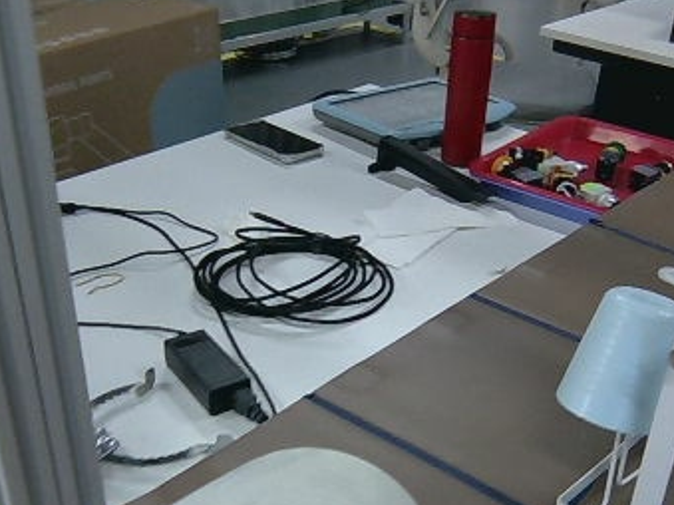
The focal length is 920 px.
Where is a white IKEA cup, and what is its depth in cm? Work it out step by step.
Location: (615, 374)
Edge pixels: (597, 423), (645, 290)
Size in the image = √((645 - 597)² + (423 - 290)²) = 141 px
True size ≈ 9.6 cm
Depth = focal length × true size / size in the image = 920 × 9.6 / 141 = 62.6 cm
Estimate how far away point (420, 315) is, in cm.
105.0
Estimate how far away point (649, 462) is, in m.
0.586
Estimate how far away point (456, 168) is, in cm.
140.6
